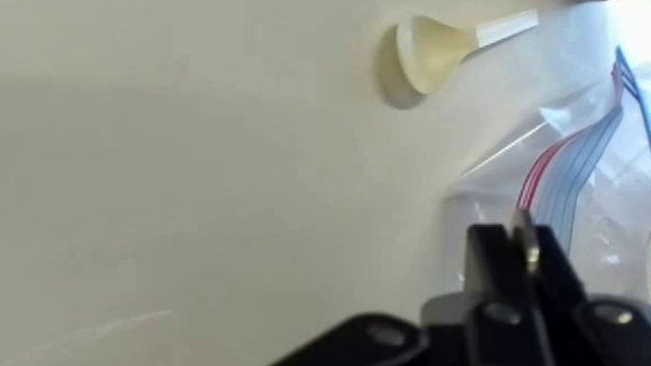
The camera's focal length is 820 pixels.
Compute the depth of pixel column 284, row 320 in camera coordinates.
[A] 9 centimetres
[B] 55 centimetres
[C] 30 centimetres
[D] 17 centimetres
Answer:
C
Measure how far pixel column 559, row 180 and the plastic spoon located at column 434, row 53 are from each other.
[A] 14 centimetres
[B] 8 centimetres
Answer:
B
Say the depth of the plastic spoon located at column 434, row 53.
[A] 55 centimetres
[B] 37 centimetres
[C] 25 centimetres
[D] 82 centimetres
Answer:
B
What distance is pixel column 559, row 180 from the camera at?
[A] 35 centimetres
[B] 25 centimetres
[C] 72 centimetres
[D] 50 centimetres
Answer:
A
Estimate the camera's range to pixel column 347, row 207.
[A] 33 centimetres
[B] 56 centimetres
Answer:
A
Is pixel column 629, row 293 nearer than 10 centimetres to the camera or not?
[A] No
[B] Yes
Answer:
A
Where along the depth axis is pixel column 650, row 302, counting from the camera?
[A] 34 centimetres
[B] 52 centimetres
Answer:
A
